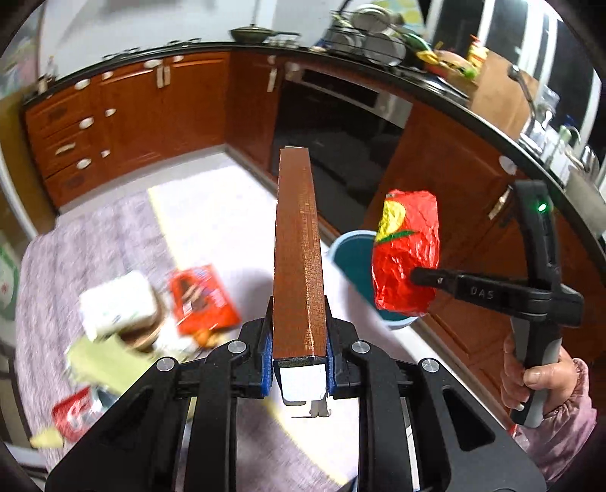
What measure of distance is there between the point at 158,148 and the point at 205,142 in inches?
12.52

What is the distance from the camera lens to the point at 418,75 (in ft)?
1.62

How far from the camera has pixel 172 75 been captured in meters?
0.86

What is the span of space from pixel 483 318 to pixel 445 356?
30.5 centimetres

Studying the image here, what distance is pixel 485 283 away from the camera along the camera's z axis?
124mm

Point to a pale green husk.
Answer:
[106,359]

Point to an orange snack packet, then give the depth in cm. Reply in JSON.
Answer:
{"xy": [200, 298], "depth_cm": 24.9}

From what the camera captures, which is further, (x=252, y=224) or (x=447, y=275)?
(x=252, y=224)

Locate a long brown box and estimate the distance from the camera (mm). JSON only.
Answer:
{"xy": [299, 260], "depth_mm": 109}

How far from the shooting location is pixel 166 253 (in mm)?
326

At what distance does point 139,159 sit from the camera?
3.582 feet

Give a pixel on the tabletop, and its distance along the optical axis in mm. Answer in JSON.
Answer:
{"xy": [212, 215], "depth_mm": 396}

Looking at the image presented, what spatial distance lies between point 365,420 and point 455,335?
89.6cm

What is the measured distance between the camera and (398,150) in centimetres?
61.1

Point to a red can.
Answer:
(72, 414)

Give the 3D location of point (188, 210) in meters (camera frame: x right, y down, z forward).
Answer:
(-0.199, -0.067, 0.395)

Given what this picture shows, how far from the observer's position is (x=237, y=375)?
0.07m

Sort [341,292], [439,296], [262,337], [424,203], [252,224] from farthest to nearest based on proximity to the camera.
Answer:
[439,296] > [252,224] > [341,292] > [424,203] > [262,337]

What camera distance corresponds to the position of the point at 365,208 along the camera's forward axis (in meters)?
0.81

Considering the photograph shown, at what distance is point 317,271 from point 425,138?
63.0 centimetres

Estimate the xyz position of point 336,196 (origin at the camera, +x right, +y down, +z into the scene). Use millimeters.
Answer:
(161, -196, 903)

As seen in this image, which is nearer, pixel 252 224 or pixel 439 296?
pixel 252 224
